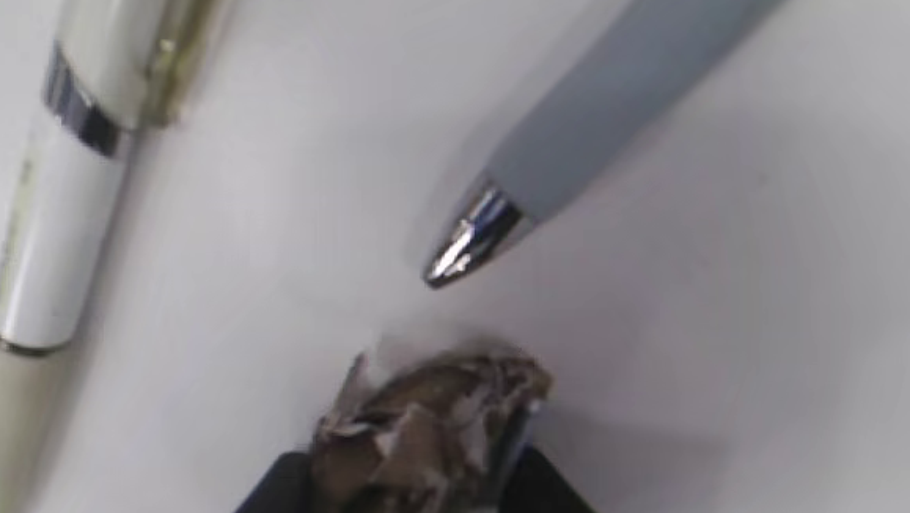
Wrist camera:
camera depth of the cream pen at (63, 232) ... 9.8 centimeters.
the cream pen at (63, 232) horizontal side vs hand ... Left.
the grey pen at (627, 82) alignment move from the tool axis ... Right 2.4 centimeters, then up 6.1 centimeters.
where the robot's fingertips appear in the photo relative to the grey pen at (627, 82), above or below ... Below.
